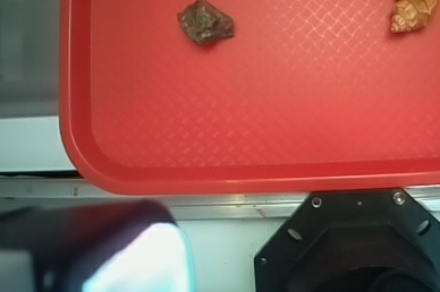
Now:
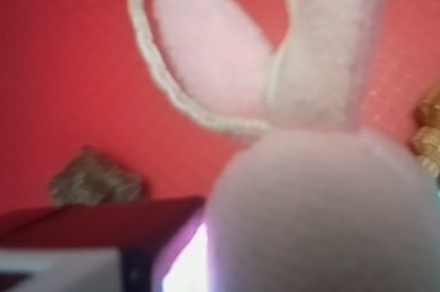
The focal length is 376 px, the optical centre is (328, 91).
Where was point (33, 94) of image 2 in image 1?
out of view
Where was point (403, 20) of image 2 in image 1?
out of view
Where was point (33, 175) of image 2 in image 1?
[159, 14]
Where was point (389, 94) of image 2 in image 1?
out of view
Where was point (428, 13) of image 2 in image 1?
out of view
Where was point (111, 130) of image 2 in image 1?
out of view
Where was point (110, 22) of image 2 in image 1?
out of view
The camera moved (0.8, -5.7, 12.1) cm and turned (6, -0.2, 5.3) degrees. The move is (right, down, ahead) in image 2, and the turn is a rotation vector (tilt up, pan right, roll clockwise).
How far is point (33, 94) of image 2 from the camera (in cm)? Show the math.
In image 1: out of view, so can't triangulate
Depth ≈ 17.4 cm
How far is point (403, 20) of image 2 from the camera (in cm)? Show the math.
In image 1: out of view, so can't triangulate
Depth ≈ 18.4 cm
